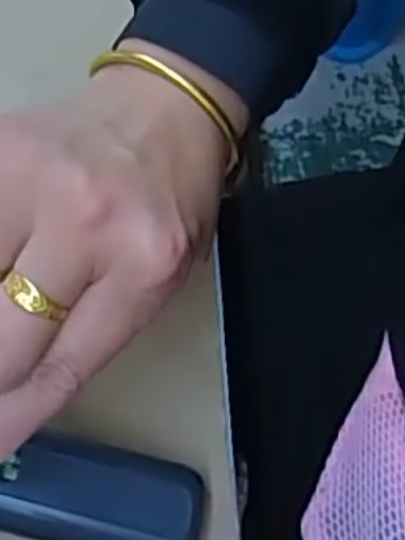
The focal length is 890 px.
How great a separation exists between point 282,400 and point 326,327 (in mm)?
52

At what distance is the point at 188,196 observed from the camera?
0.282m

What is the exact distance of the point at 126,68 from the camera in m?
0.312

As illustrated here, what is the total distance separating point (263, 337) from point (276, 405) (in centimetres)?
4.1

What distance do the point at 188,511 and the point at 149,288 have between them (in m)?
0.102

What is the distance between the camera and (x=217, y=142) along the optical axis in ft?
1.004

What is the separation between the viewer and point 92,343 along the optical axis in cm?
26.6

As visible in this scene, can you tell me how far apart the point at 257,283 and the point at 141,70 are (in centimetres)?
28.0

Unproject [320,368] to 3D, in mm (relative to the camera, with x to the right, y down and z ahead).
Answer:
(70, 58, 569)

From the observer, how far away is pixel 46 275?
0.844 ft

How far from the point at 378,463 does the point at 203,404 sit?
3.42 inches

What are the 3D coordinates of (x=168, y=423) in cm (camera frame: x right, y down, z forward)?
(-1.5, 6.1, 37.4)

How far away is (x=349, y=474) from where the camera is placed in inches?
16.44

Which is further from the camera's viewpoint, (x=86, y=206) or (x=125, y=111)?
(x=125, y=111)

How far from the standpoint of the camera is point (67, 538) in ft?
1.063

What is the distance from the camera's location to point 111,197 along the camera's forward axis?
0.835 ft

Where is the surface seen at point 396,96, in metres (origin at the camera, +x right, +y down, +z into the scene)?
(0.273, -0.248, 1.278)

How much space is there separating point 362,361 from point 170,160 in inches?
12.18

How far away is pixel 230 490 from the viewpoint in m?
0.366
